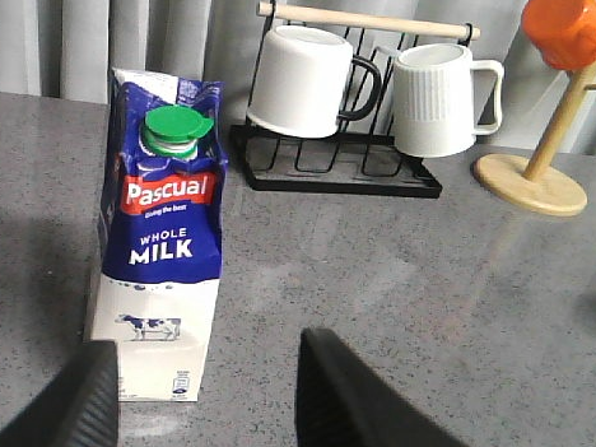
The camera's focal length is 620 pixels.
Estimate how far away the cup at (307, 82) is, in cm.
64.0
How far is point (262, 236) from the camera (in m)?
0.597
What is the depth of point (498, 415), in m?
0.450
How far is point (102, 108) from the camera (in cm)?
76.4
